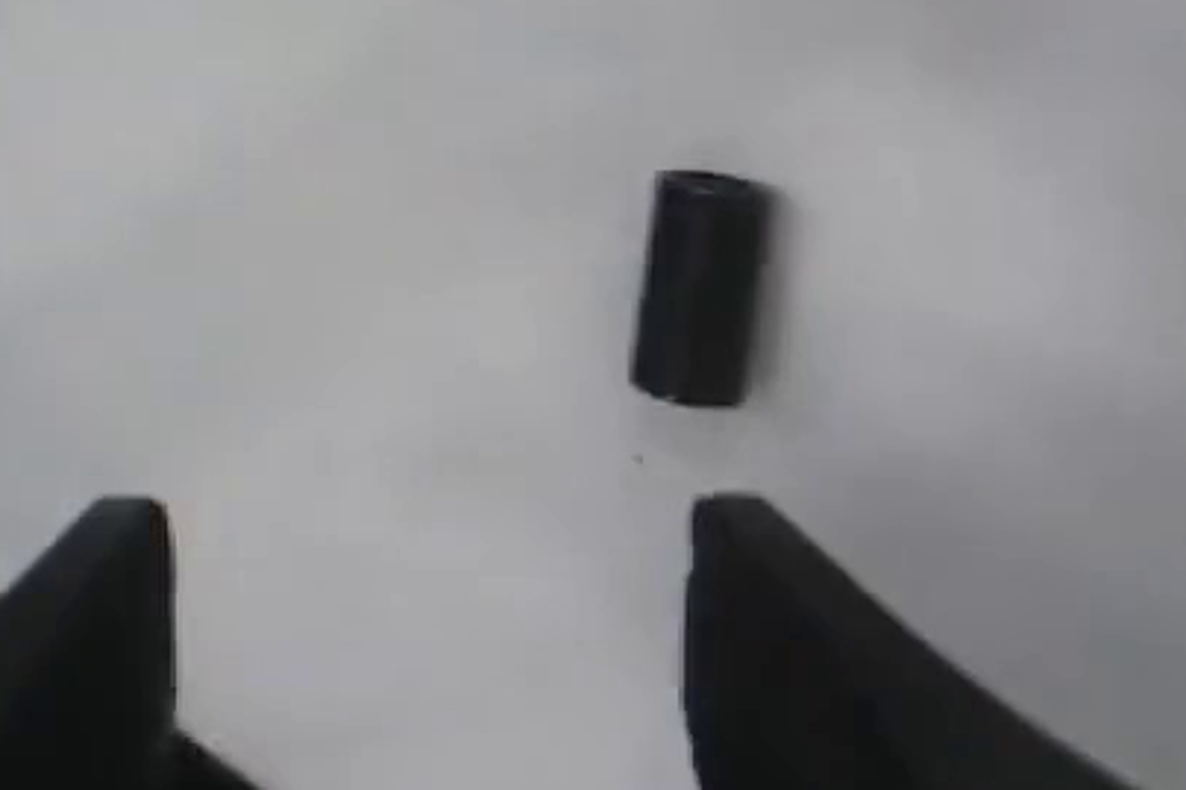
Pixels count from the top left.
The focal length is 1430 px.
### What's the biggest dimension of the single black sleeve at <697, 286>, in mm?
I'd say 37 millimeters.

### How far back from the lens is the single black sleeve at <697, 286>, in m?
Roughly 0.223 meters.

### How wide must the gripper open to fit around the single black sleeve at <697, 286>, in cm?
Around 2.2 centimeters, I'd say.

